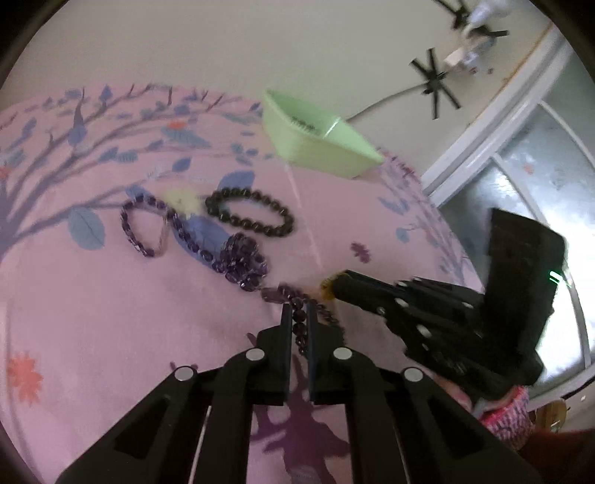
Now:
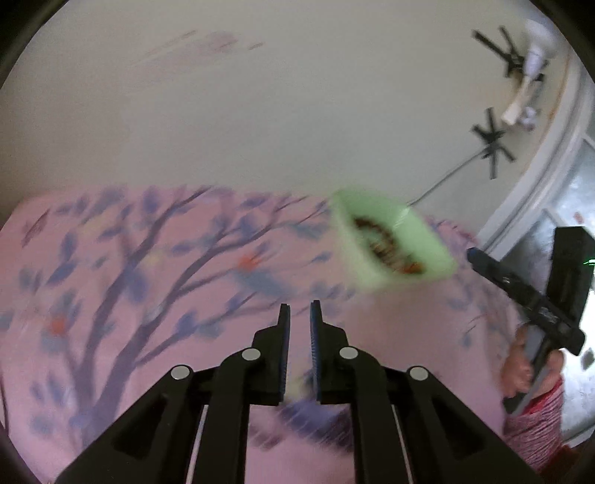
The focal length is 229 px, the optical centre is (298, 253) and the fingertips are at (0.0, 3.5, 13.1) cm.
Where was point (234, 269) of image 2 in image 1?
[163, 127]
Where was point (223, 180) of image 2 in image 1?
[170, 79]
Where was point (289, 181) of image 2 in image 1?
[227, 83]
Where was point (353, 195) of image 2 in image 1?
[286, 98]
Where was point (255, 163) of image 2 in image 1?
[200, 64]
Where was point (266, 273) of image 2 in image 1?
[192, 132]
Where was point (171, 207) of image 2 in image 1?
[121, 97]
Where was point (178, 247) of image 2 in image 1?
[119, 115]
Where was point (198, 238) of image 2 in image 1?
[138, 111]
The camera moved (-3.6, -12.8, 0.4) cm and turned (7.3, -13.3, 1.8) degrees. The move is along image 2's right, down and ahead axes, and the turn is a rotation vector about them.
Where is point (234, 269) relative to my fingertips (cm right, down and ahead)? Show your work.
In image 1: (163, 127)
Lens distortion: too large to triangulate
Depth ≈ 24.0 cm
Right of the camera ≈ -6.9 cm
Down from the camera ≈ 1.7 cm
From the fingertips = (right, down, depth) - fingertips = (-6.9, 1.7, 24.0) - (0.0, 3.5, 13.1) = (-6.9, -1.8, 10.9) cm
Between the fingers? no
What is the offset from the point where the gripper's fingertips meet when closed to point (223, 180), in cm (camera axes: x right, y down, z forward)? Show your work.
In image 1: (170, 79)
Lens distortion: too large to triangulate
Depth ≈ 30.5 cm
Right of the camera ≈ -10.7 cm
Down from the camera ≈ -10.5 cm
From the fingertips = (right, down, depth) - fingertips = (-10.7, -10.5, 30.5) - (0.0, 3.5, 13.1) = (-10.7, -14.0, 17.4) cm
Between the fingers? no
